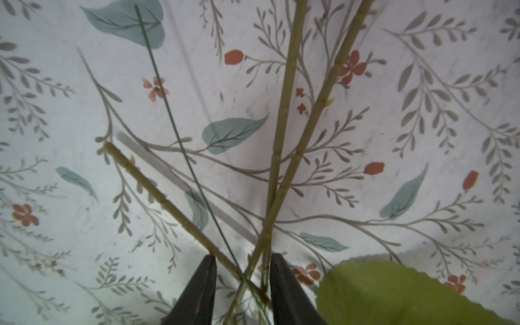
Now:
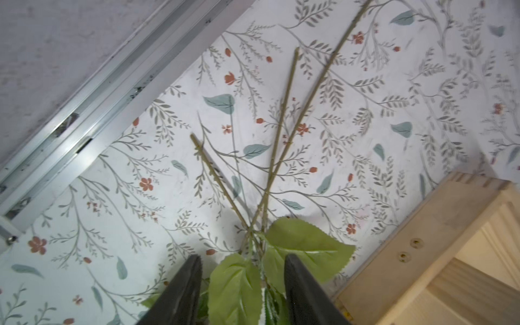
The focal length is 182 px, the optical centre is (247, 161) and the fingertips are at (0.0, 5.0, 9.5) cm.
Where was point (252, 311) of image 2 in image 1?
out of view
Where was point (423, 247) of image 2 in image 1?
out of view
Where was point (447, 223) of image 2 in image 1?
out of view
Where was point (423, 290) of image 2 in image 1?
out of view
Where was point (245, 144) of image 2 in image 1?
[205, 122]
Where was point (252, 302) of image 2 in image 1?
out of view
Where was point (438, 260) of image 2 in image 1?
out of view
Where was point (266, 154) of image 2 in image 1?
[258, 140]
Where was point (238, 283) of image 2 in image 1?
out of view
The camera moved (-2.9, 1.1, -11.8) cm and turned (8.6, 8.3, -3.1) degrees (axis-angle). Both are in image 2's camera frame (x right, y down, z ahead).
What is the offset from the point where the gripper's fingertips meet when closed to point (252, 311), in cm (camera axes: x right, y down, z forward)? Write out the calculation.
Match in image 1: out of view, so can't triangulate
Depth by eye ≈ 17.0 cm
Right of the camera ≈ 0.5 cm
Down from the camera ≈ 13.2 cm
Offset = (right, down, depth) - fingertips = (0.5, 13.2, 17.0) - (0.0, 5.0, 9.5) = (0.5, 8.2, 7.5) cm
Between the fingers? no
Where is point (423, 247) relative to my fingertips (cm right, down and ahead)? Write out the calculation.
Match in image 1: out of view, so can't triangulate
Depth by eye ≈ 20.5 cm
Right of the camera ≈ 20.0 cm
Down from the camera ≈ 9.2 cm
Offset = (right, down, depth) - fingertips = (20.0, 9.2, 20.5) - (0.0, 5.0, 9.5) = (20.0, 4.2, 11.0) cm
Between the fingers? no
